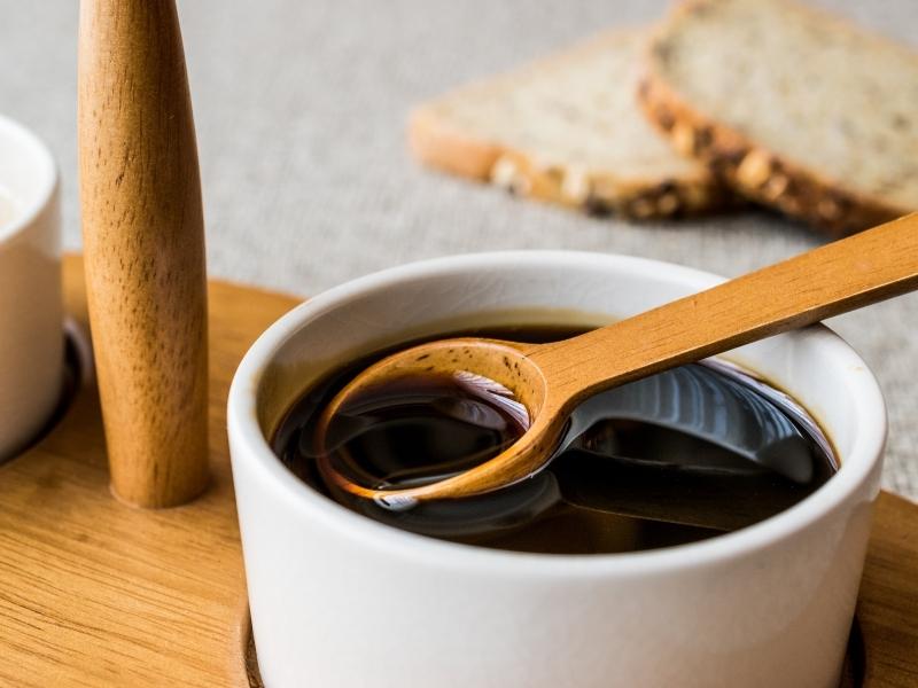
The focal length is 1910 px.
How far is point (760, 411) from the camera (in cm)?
29.4
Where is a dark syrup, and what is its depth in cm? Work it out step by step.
Pixel: (575, 487)
Opposite edges: (277, 446), (827, 478)
Apparent size = √((827 − 277)² + (478 − 446)²) = 551 px
Real size ≈ 8.3 cm
Distance from the camera = focal length × real size / apparent size = 1910 × 8.3 / 551 = 28.8 cm
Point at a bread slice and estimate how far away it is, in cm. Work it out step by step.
Pixel: (565, 135)
Opposite edges: (418, 108), (712, 174)
Apparent size = √((712 − 418)² + (174 − 108)²) = 301 px
Real size ≈ 8.1 cm
Distance from the camera = focal length × real size / apparent size = 1910 × 8.1 / 301 = 51.4 cm
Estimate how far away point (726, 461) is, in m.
0.289
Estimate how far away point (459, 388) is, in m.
0.297
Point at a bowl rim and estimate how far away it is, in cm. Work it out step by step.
Pixel: (530, 562)
Opposite edges: (227, 420), (879, 461)
Apparent size = √((879 − 227)² + (461 − 420)²) = 653 px
Real size ≈ 8.9 cm
Distance from the camera = focal length × real size / apparent size = 1910 × 8.9 / 653 = 26.0 cm
